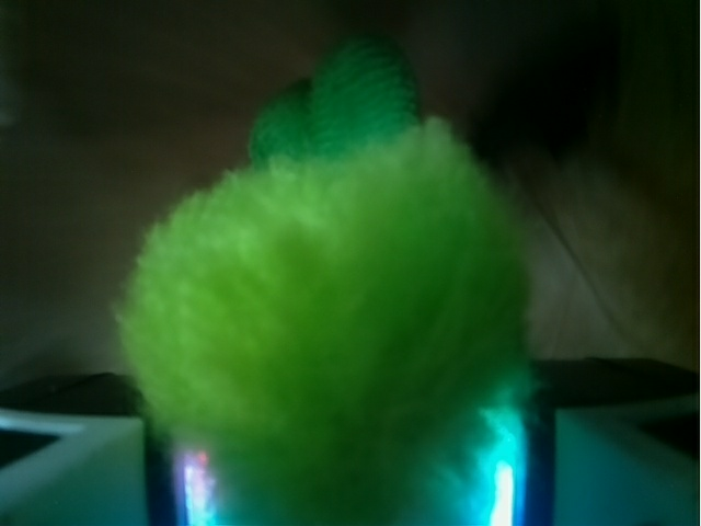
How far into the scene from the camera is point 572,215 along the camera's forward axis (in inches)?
3.75

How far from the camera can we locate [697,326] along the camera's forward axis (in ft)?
0.28

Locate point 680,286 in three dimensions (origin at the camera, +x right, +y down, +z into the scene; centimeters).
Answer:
(8.9, 0.5, 8.4)

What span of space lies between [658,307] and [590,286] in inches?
0.70

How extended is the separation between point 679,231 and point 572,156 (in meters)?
0.03

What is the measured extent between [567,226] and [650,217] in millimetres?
20

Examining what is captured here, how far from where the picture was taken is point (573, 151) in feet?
0.29

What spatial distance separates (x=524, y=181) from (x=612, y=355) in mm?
58

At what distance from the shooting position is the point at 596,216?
91mm

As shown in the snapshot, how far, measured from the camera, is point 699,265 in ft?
0.26

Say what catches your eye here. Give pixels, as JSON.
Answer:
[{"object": "green animal", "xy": [329, 352]}]

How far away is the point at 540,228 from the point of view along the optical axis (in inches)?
4.07

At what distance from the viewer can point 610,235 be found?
0.298 feet

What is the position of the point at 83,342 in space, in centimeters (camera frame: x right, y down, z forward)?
(-8.9, 2.7, 12.5)

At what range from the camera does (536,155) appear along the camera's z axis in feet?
0.31
